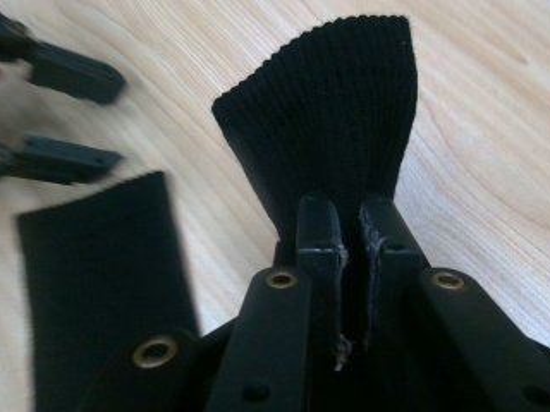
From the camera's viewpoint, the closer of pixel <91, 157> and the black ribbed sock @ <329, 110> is the black ribbed sock @ <329, 110>.
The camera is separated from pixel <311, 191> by four inches.
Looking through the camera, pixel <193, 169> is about eight inches away.
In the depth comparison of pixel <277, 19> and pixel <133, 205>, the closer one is pixel <133, 205>.
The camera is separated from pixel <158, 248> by seven inches.
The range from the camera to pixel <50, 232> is eight inches.
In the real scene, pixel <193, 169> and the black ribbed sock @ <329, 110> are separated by five inches, point to point.
